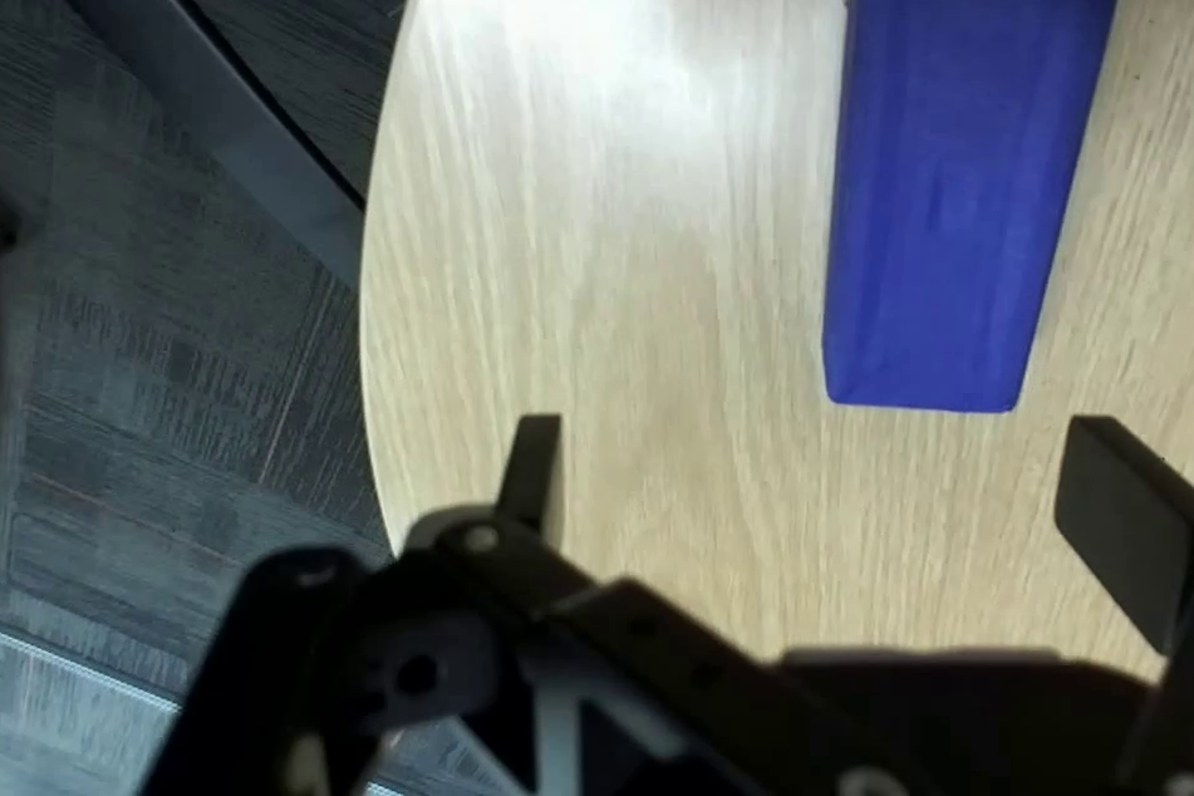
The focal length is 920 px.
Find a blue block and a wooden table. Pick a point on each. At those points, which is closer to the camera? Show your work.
Blue block: pixel (967, 182), depth ≈ 21.4 cm
Wooden table: pixel (605, 320), depth ≈ 28.1 cm
Compare the depths: 21.4 < 28.1
Answer: blue block
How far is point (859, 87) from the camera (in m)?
0.209
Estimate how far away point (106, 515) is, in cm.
156.9
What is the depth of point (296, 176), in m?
0.369
